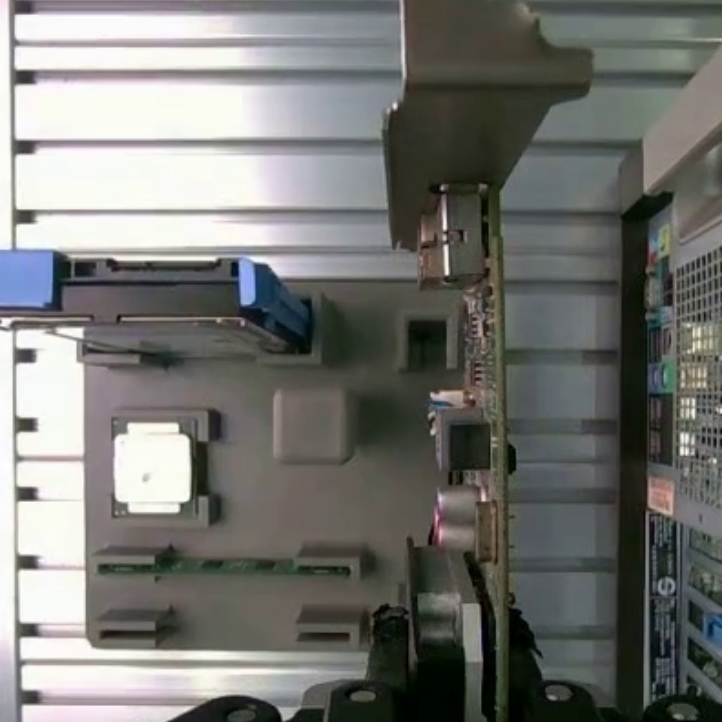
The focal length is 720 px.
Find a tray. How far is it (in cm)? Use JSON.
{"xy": [312, 425], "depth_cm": 26.6}
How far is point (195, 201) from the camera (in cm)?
41.1
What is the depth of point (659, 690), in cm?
39.7
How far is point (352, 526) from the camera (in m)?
0.408
